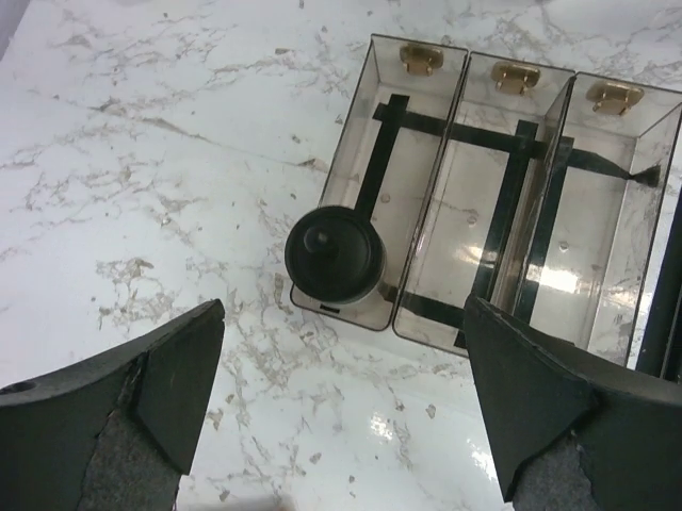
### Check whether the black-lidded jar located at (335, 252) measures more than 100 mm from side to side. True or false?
False

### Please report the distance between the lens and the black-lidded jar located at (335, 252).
I'd say 25.1 cm.

